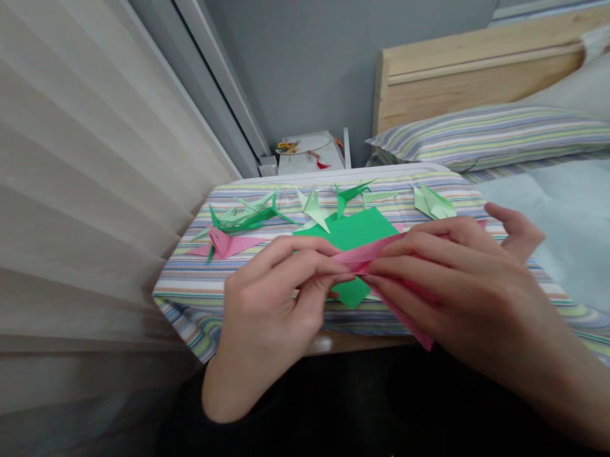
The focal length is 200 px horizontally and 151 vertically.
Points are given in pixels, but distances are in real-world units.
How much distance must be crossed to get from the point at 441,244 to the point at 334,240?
0.18 m

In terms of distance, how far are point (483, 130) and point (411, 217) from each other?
602mm

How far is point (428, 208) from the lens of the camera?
29.7cm

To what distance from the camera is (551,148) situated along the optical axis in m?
0.59

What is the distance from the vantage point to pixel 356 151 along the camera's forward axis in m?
1.13

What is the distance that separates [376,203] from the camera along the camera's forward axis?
347mm

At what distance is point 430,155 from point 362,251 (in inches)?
23.95

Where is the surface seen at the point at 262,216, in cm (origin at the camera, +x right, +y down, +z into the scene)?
(-7.0, -2.7, 34.2)

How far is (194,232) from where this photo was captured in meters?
0.36

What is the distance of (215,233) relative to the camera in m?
0.31

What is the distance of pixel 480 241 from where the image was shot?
116mm

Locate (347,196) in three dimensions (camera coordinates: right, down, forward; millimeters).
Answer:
(74, -73, 343)

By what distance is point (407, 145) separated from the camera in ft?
2.15

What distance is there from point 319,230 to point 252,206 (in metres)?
0.13

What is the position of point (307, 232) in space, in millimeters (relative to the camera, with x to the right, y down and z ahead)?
(4, 8, 314)

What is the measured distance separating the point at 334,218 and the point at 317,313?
0.22 metres

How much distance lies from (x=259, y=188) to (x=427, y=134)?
58.1cm

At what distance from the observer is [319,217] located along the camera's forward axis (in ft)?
1.08
